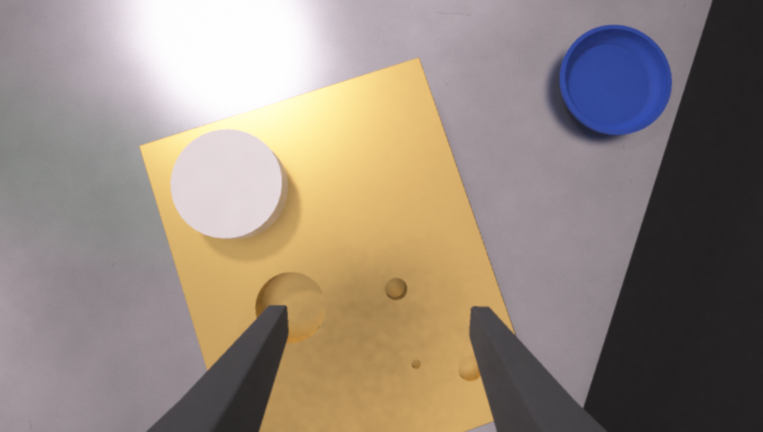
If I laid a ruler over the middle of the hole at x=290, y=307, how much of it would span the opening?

34 mm.

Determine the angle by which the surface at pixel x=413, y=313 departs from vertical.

90°.

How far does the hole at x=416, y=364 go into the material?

3 mm.

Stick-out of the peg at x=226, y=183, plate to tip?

15 mm.

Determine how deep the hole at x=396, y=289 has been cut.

15 mm.

